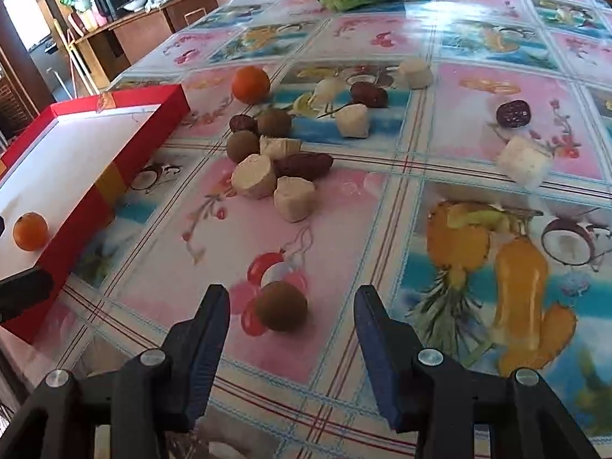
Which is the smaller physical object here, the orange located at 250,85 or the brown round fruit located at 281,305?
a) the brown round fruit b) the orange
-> a
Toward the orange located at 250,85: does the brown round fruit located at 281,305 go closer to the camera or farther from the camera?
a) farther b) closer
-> a
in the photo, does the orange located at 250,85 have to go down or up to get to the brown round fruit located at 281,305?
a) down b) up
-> a
